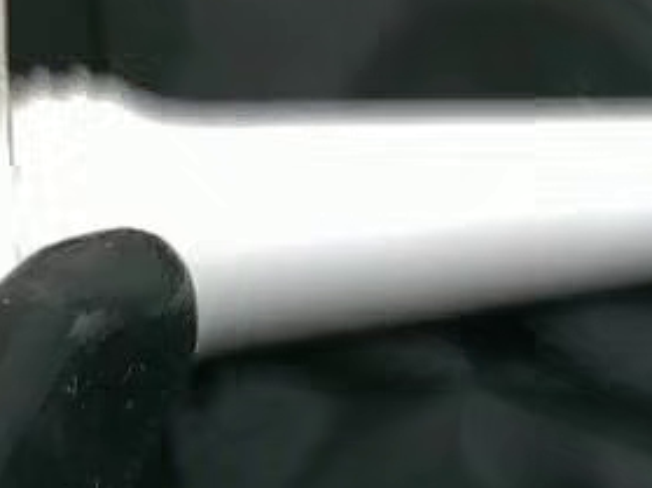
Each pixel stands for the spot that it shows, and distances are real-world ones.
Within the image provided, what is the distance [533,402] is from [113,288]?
81 millimetres

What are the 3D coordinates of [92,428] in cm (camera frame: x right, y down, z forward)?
(-1.8, 1.4, 7.5)

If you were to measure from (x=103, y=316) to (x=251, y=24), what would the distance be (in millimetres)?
141

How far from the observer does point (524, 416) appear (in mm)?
141

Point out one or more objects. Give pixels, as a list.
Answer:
- leg (571,204)

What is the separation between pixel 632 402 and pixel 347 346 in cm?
4.5

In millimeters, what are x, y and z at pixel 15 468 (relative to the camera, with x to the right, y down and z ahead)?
(-20, 15, 64)

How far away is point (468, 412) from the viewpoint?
0.141 m

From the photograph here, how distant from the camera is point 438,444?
0.136 metres

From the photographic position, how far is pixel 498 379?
5.71 inches

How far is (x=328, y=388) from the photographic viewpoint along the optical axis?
0.139 meters

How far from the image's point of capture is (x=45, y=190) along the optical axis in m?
0.119

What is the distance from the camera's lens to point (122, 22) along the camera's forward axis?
7.93 inches

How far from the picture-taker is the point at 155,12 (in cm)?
20.7

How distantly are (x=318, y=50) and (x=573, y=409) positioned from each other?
0.100 m
